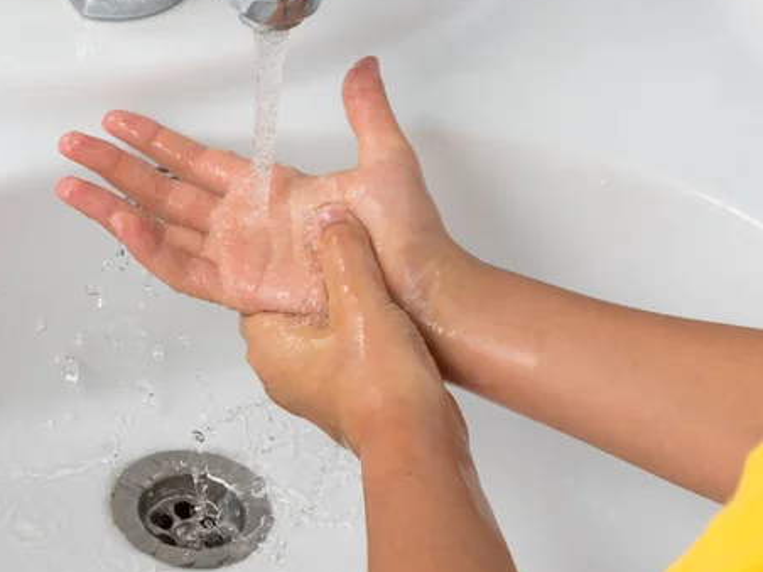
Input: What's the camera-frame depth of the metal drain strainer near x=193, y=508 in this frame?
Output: 34.9 in
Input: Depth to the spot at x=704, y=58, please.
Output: 35.6 in
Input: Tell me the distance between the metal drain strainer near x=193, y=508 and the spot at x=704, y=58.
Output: 11.8 in
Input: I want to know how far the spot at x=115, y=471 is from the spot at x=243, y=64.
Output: 7.2 in
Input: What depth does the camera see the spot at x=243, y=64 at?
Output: 34.1 in
